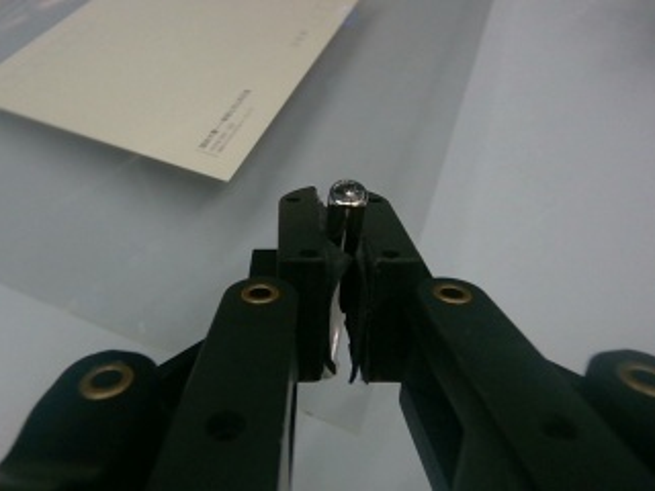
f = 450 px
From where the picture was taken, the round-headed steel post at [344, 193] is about 9.6 cm away.
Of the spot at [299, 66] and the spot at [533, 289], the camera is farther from the spot at [299, 66].
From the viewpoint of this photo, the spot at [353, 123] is 21.9 cm away.
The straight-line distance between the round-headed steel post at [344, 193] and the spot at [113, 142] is 13.3 cm.
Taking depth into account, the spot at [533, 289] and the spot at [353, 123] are 11.1 cm apart.
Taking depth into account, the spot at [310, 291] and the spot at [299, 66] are 17.2 cm apart.
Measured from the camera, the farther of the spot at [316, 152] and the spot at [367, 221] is the spot at [316, 152].
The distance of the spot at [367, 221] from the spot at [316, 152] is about 11.5 cm.
